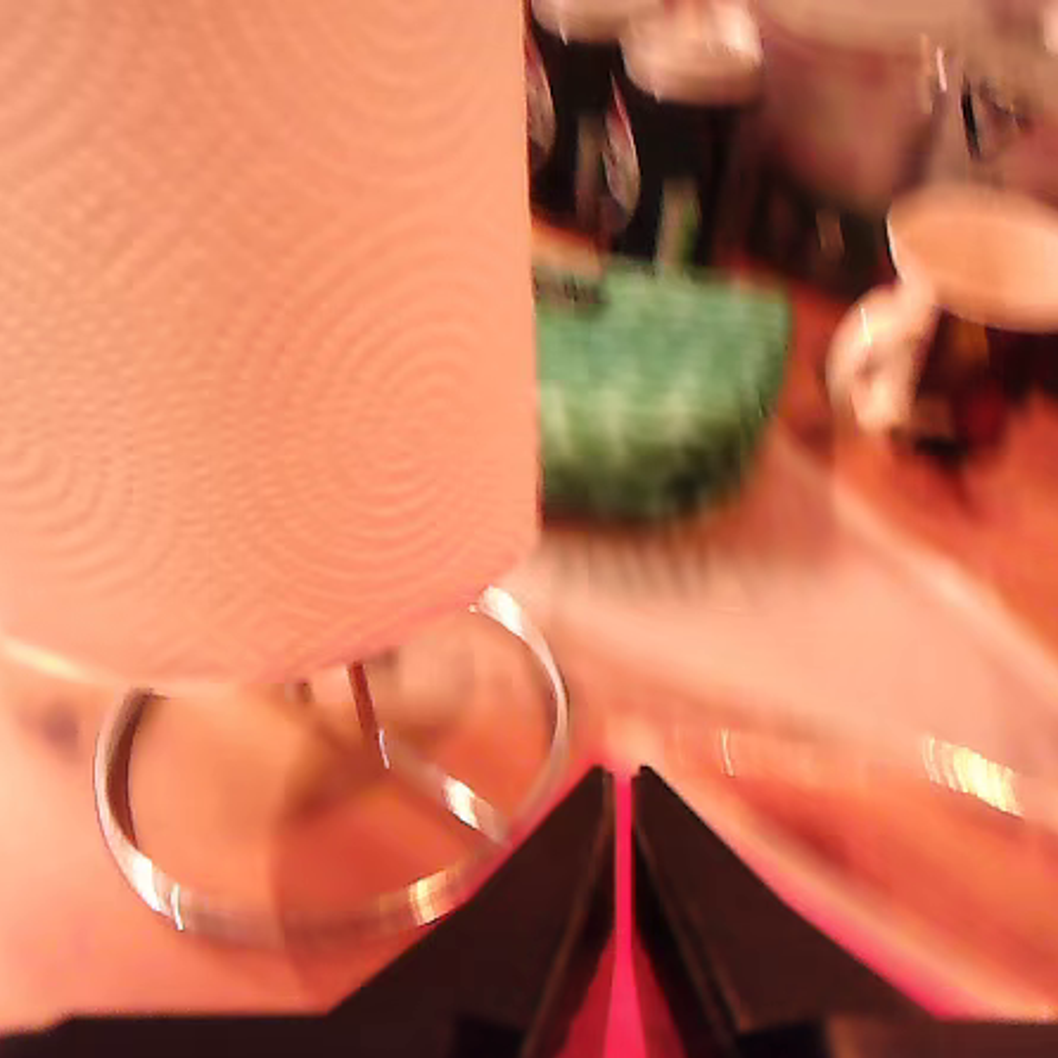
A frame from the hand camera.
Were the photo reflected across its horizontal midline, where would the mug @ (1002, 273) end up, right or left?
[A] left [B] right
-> [B]
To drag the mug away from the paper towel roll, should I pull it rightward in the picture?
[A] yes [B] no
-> [A]
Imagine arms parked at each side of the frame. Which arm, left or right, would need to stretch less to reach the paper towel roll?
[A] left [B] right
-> [A]
